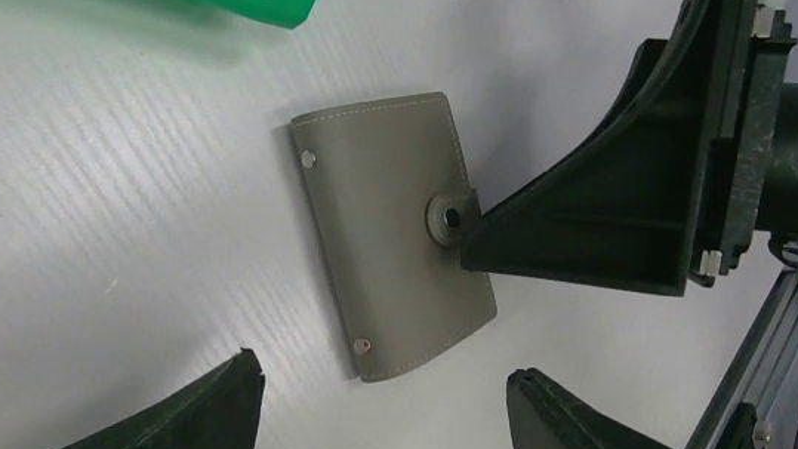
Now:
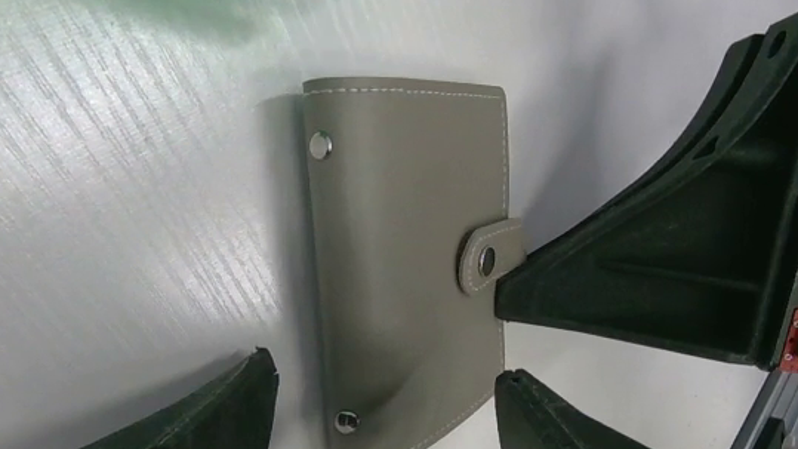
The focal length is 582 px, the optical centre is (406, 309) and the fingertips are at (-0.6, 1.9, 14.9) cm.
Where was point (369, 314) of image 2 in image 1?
[365, 270]
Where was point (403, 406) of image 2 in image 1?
[404, 330]
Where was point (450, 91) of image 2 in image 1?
[401, 102]
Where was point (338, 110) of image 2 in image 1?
[318, 132]
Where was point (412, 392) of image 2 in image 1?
[410, 320]
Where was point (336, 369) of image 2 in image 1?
[350, 309]
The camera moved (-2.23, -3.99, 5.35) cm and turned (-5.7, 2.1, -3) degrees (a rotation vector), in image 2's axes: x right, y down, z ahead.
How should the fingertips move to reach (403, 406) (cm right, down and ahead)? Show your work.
Same point in image 1: (404, 330)
Lens distortion: small
With the camera's turn undone = (404, 330) rotated by (5.7, -2.1, 3) degrees = (383, 271)
Shift in y = 271 - 406 = -135 px
Pixels from centre = 271 - 309 = -38 px
Depth = (focal length * move down - pixels from centre * move ahead) / shift = (582 * (-3.99) - (-38) * 5.35) / (-135) = (-2322.18 - (-203.3)) / (-135) = -2118.88 / (-135) = 15.7 cm
Right of the camera = (x - centre x) * depth / focal length = (403 - 406) * 15.7 / 582 = -0.1 cm
Down from the camera = (y - centre y) * depth / focal length = (406 - 309) * 15.7 / 582 = 2.6 cm
From the fingertips = (right, down, depth) - fingertips = (-0.1, 2.6, 15.7) - (-0.6, 1.9, 14.9) = (0.5, 0.7, 0.8) cm
Would closing now pinch that exact spot? maybe
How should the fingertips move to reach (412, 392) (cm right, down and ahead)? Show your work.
Same point in image 1: (410, 320)
Lens distortion: small
With the camera's turn undone = (410, 320) rotated by (5.7, -2.1, 3) degrees = (390, 262)
Shift in y = 262 - 392 = -130 px
Pixels from centre = 262 - 309 = -47 px
Depth = (focal length * move down - pixels from centre * move ahead) / shift = (582 * (-3.99) - (-47) * 5.35) / (-130) = (-2322.18 - (-251.45)) / (-130) = -2070.73 / (-130) = 15.9 cm
Right of the camera = (x - centre x) * depth / focal length = (412 - 406) * 15.9 / 582 = 0.2 cm
Down from the camera = (y - centre y) * depth / focal length = (392 - 309) * 15.9 / 582 = 2.3 cm
From the fingertips = (right, down, depth) - fingertips = (0.2, 2.3, 15.9) - (-0.6, 1.9, 14.9) = (0.8, 0.4, 1.0) cm
Would closing now pinch that exact spot? maybe
